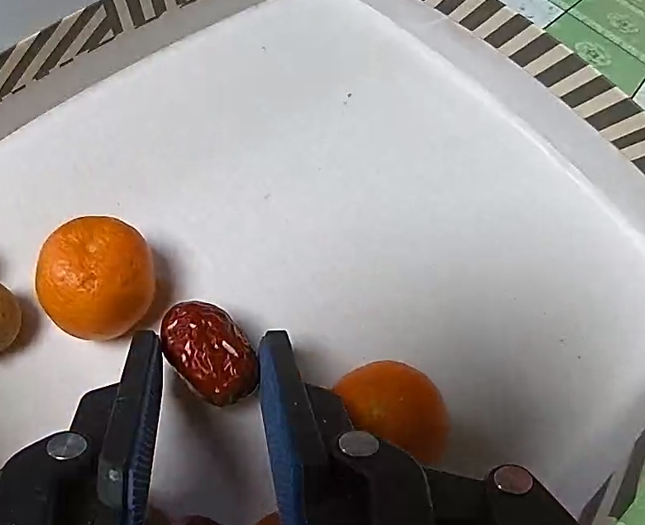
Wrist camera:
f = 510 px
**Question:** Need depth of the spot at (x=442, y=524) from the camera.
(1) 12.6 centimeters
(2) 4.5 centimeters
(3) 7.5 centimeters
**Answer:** 3

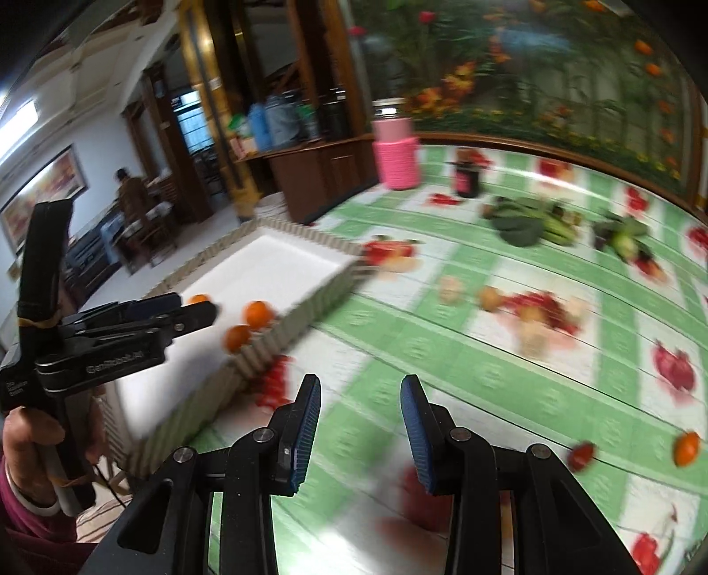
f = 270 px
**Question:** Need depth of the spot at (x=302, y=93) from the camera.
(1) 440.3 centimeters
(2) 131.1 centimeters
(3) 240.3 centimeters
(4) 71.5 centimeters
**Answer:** 2

